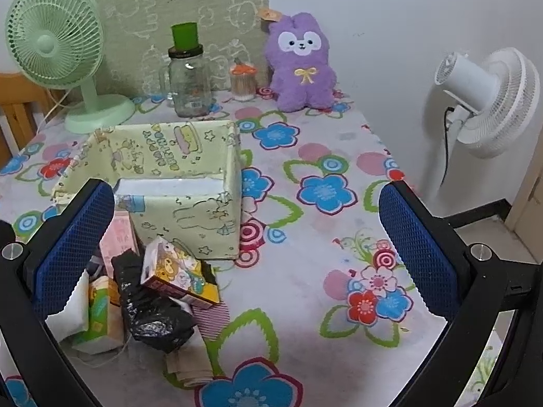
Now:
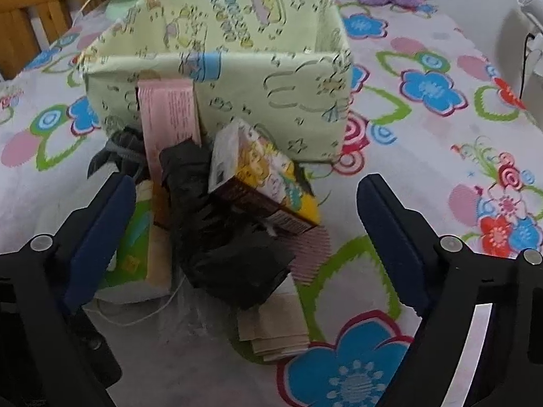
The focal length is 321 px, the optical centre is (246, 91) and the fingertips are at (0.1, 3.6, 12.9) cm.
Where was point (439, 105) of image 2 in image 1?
[329, 205]
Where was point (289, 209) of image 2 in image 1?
[193, 294]
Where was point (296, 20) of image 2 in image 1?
[210, 149]
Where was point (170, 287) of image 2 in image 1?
[123, 341]
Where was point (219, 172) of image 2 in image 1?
[146, 272]
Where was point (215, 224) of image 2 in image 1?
[146, 303]
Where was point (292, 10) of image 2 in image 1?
[206, 141]
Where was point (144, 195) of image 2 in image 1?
[103, 285]
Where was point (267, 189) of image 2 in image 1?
[177, 282]
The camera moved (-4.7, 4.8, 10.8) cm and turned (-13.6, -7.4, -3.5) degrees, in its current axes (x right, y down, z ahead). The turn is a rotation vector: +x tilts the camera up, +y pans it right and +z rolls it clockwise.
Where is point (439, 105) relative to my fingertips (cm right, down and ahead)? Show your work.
Match in image 1: (329, 205)
Lens distortion: too large to triangulate
Depth by eye ≈ 28.8 cm
Right of the camera ≈ 20.0 cm
Down from the camera ≈ 1.4 cm
From the fingertips = (right, down, depth) − fingertips = (20.0, 1.4, 28.8) − (0.1, 3.6, 12.9) = (19.9, -2.2, 15.9) cm
Between the fingers? no
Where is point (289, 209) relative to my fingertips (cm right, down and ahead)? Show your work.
Match in image 1: (193, 294)
Lens distortion: too large to triangulate
Depth by eye ≈ 17.4 cm
Right of the camera ≈ 2.5 cm
Down from the camera ≈ 6.8 cm
From the fingertips = (right, down, depth) − fingertips = (2.5, 6.8, 17.4) − (0.1, 3.6, 12.9) = (2.4, 3.2, 4.5) cm
Between the fingers? no
